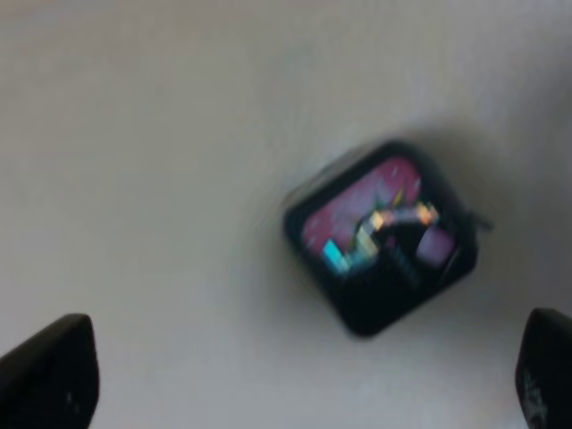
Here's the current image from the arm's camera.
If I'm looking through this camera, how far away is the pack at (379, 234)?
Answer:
15.0 cm.
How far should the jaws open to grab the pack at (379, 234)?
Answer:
4.5 cm.
